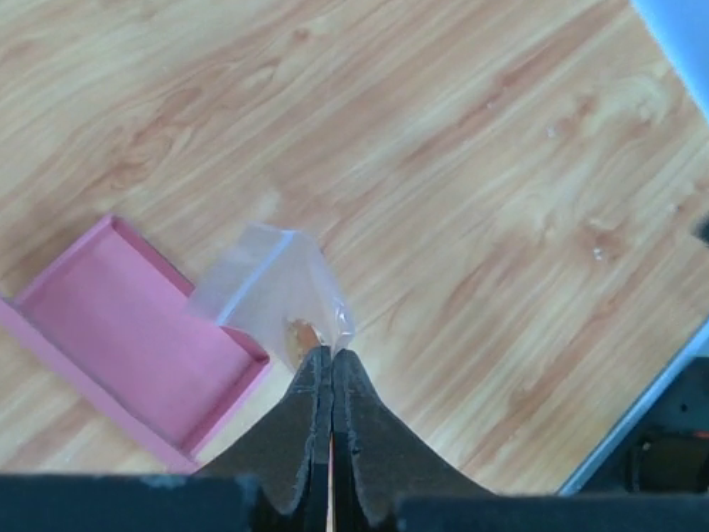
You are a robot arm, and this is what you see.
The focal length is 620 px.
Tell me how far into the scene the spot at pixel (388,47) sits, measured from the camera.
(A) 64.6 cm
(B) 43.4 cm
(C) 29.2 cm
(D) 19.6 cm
(B) 43.4 cm
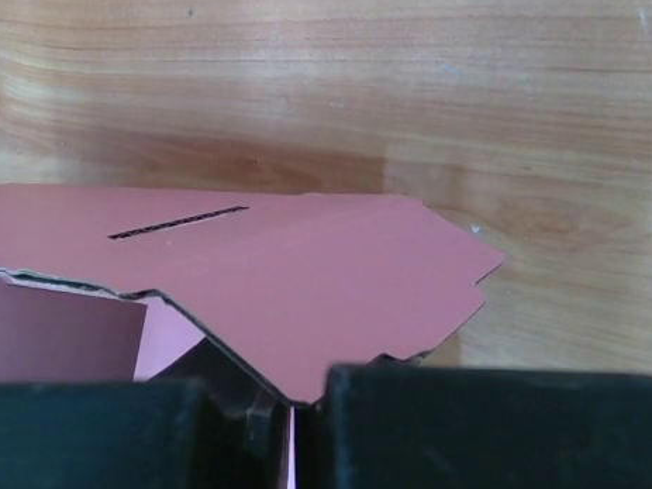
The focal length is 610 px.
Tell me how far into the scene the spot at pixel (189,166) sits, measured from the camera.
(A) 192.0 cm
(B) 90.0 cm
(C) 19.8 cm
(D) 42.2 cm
(C) 19.8 cm
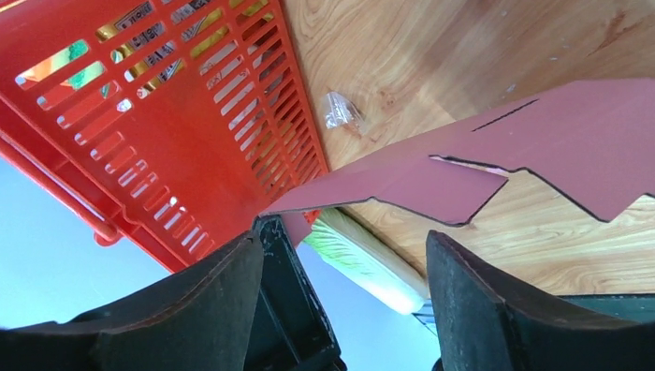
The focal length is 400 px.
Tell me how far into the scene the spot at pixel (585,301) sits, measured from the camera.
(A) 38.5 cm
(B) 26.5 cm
(A) 38.5 cm
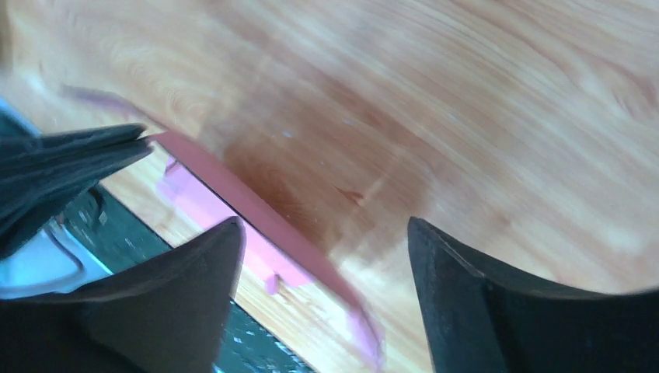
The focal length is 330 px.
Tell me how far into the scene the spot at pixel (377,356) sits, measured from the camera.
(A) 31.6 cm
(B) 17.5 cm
(A) 31.6 cm
